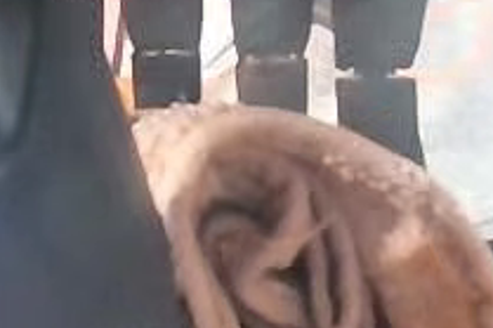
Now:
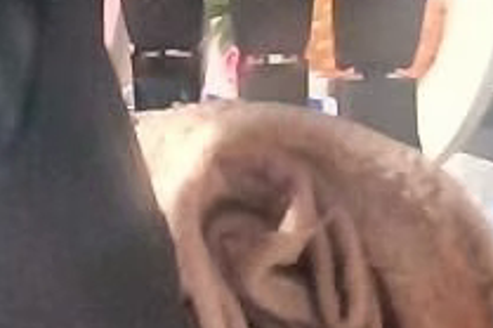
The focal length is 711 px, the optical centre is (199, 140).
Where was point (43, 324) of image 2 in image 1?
on the gripper
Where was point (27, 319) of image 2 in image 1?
on the gripper
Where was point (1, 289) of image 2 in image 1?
on the gripper
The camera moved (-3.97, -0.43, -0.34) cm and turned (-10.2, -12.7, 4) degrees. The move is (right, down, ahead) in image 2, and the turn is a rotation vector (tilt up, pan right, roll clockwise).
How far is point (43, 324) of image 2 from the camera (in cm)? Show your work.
Same point in image 1: it moves with the camera, so can't triangulate
Estimated depth: about 6.2 cm
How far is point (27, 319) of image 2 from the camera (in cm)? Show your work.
Same point in image 1: it moves with the camera, so can't triangulate
Estimated depth: about 6.1 cm
